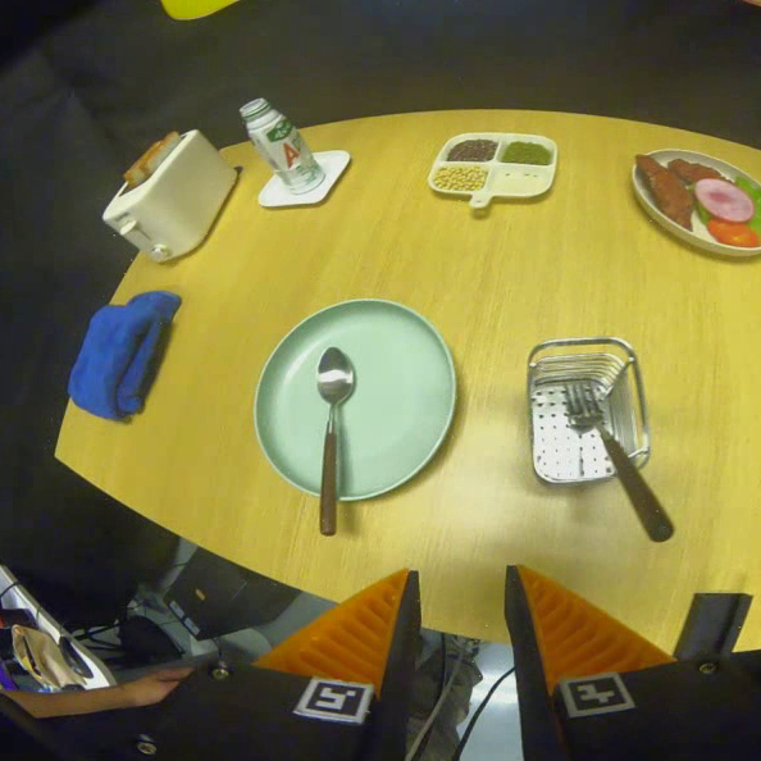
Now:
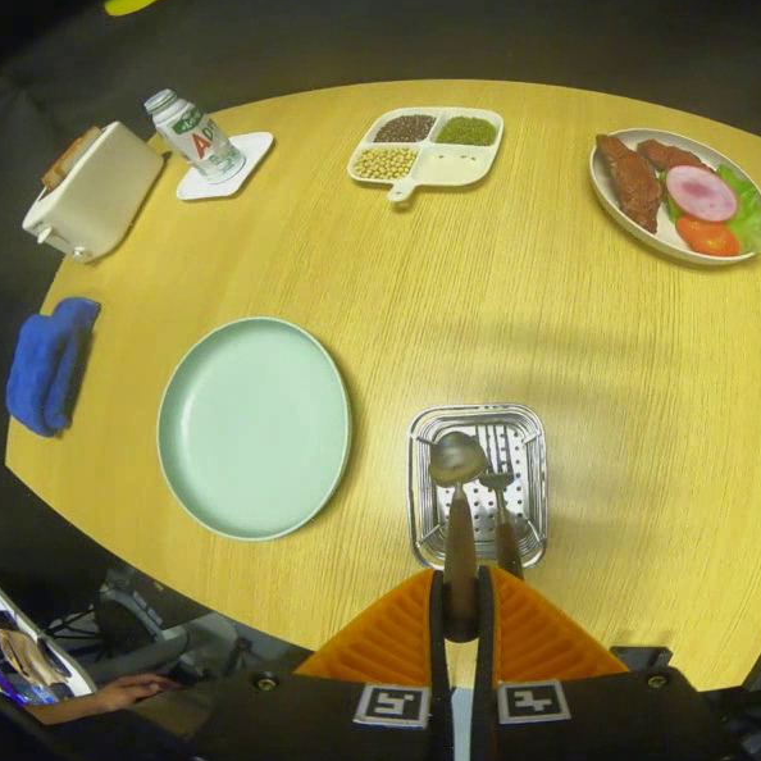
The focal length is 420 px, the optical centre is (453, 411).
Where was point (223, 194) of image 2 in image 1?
[308, 202]
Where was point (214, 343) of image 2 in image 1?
[319, 322]
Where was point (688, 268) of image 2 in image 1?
[721, 260]
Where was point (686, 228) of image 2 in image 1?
[715, 228]
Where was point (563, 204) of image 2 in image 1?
[614, 213]
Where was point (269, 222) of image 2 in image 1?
[358, 226]
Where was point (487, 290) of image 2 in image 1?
[561, 279]
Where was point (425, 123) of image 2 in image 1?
[489, 146]
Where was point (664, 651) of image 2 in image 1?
[743, 597]
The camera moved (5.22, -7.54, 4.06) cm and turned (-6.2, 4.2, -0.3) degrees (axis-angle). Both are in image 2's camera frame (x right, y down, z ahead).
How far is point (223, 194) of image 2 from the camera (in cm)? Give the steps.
Same point in image 1: (308, 202)
Lens distortion: too large to triangulate
Estimated depth ≈ 40.2 cm
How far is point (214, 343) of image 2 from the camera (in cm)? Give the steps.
Same point in image 1: (319, 322)
Lens distortion: too large to triangulate
Estimated depth ≈ 34.4 cm
